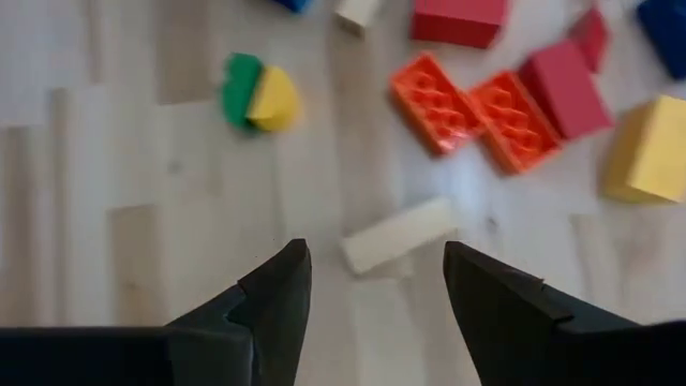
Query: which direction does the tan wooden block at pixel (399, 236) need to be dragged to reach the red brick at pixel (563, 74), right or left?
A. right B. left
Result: A. right
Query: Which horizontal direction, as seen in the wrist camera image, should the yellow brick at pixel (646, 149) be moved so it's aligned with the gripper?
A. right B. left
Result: B. left
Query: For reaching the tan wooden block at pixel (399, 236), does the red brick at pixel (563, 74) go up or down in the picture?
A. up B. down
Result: B. down
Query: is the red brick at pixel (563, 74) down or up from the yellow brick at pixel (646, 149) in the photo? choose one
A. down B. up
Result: B. up
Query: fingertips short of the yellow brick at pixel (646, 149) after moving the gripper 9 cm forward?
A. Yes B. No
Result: A. Yes
